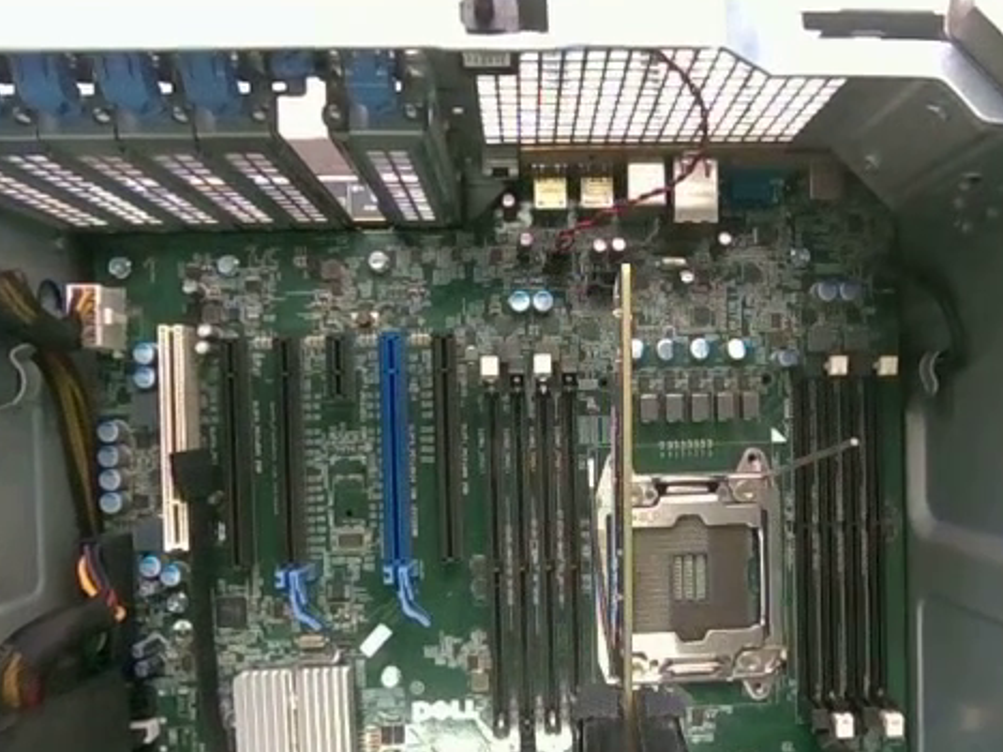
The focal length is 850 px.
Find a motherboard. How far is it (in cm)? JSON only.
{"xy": [401, 401], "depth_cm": 32.9}
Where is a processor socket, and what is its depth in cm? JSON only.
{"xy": [706, 530], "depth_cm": 34.2}
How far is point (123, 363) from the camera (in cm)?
32.9
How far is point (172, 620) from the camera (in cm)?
33.1
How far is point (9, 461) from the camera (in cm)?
28.4
